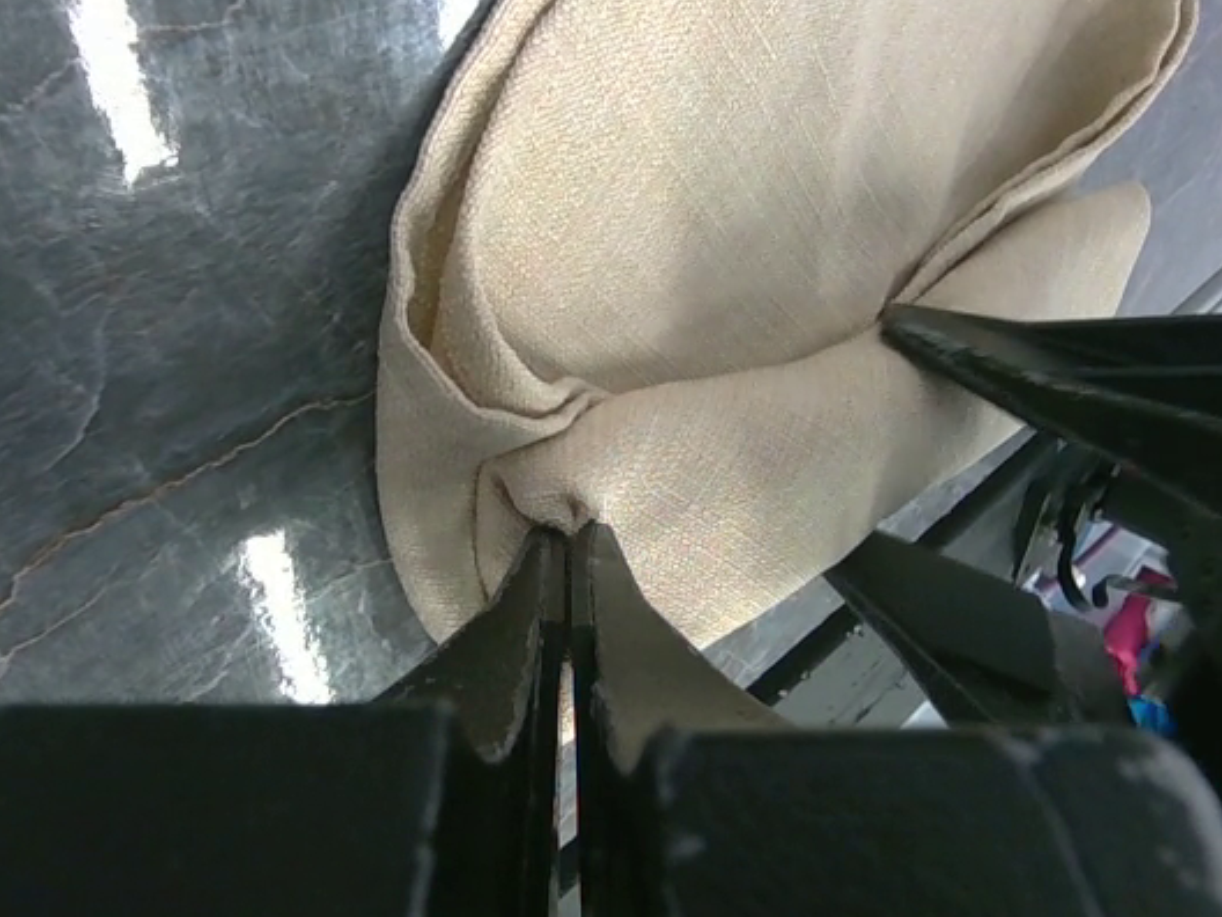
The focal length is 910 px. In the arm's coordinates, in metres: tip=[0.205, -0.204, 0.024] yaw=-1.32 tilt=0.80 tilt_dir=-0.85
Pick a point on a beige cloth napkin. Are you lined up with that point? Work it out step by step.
Beige cloth napkin: at (760, 107)
Where the gripper would land if lowered vertically: (502, 496)
Error right in the picture ~ 0.061 m
Error up in the picture ~ 0.058 m
Picture right, in the arm's axes = (cos(yaw), sin(yaw)) = (cos(-1.32), sin(-1.32)) = (0.248, -0.969)
Picture up, in the arm's axes = (-sin(yaw), cos(yaw)) = (0.969, 0.248)
Move = error right * picture right + error up * picture up = 0.061 * (0.248, -0.969) + 0.058 * (0.969, 0.248) = (0.071, -0.045) m
Goal = tip + move = (0.205, -0.204) + (0.071, -0.045) = (0.276, -0.249) m
Distance to move = sqrt(0.071**2 + (-0.045)**2) = 0.084 m
Lined up (within 0.02 m)? 0.084 >= 0.02, so no
